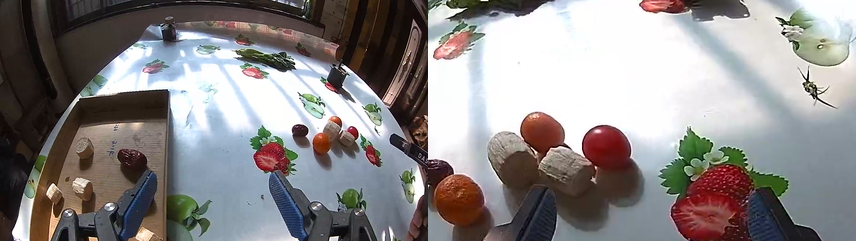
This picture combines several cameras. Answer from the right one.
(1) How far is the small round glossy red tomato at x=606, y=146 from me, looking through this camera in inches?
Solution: 8.9 inches
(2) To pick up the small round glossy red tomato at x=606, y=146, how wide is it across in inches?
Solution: 1.3 inches
